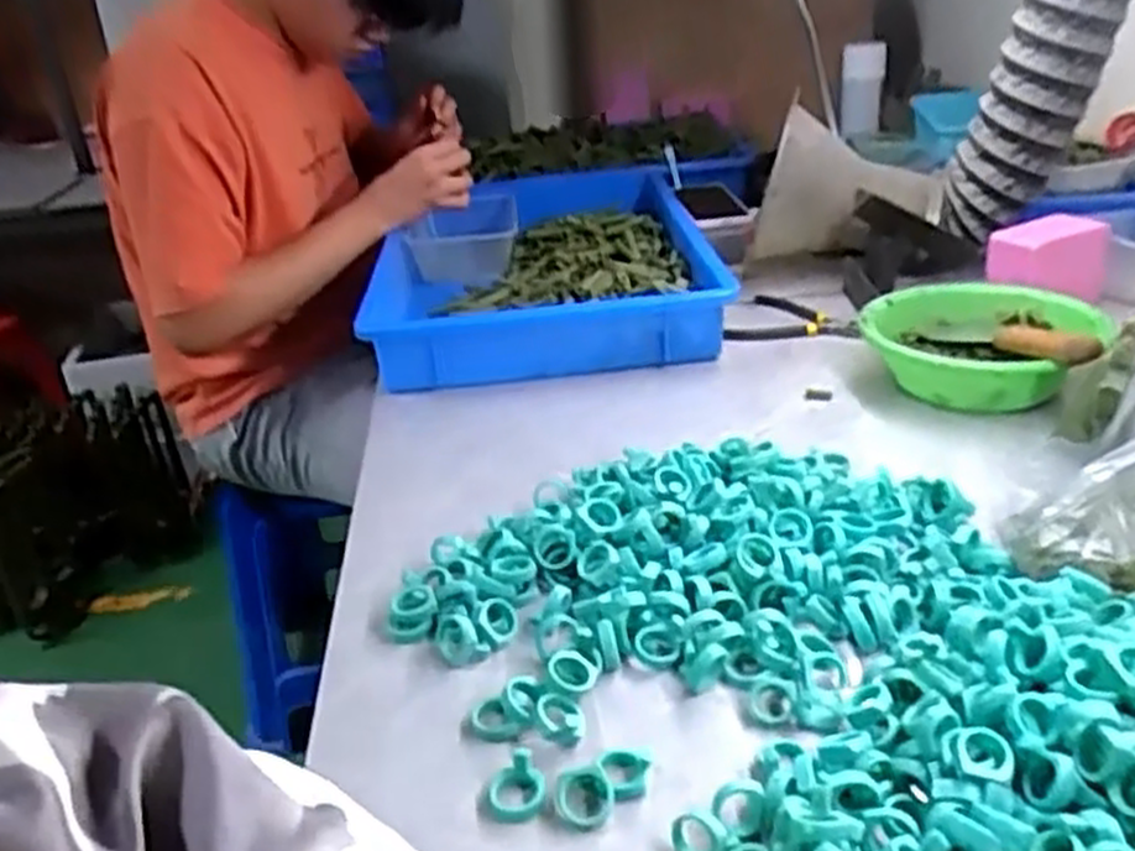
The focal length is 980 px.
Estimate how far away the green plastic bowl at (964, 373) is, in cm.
88.9
